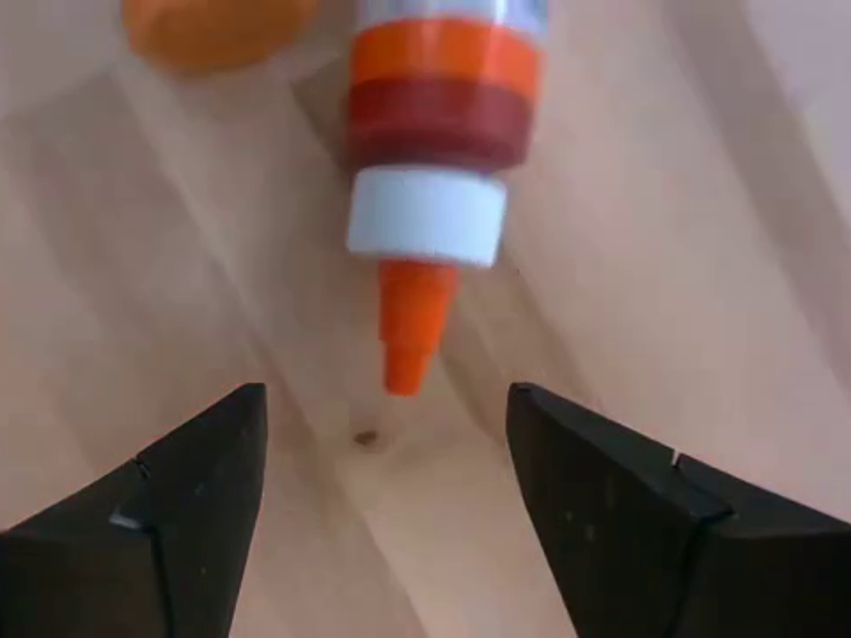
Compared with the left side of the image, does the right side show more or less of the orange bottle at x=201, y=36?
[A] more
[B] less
[B]
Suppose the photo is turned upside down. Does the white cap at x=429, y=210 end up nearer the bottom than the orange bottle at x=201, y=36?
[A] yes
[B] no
[B]
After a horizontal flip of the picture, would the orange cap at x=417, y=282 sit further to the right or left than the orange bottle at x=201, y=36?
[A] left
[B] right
[A]
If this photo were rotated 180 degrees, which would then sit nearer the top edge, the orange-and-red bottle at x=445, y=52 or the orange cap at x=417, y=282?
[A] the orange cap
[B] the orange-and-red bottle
[A]
